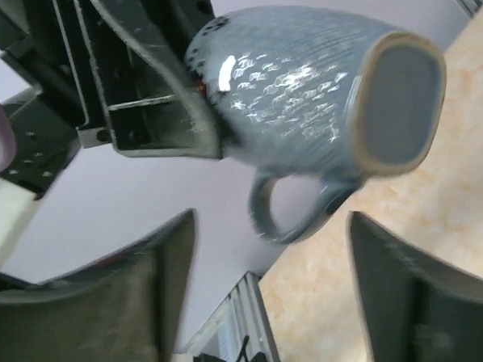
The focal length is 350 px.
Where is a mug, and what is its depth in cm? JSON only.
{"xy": [321, 79], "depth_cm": 9.5}
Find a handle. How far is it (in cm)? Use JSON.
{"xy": [338, 188], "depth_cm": 11.3}
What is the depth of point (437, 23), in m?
0.684
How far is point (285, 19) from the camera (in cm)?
11.1
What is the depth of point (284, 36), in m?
0.106
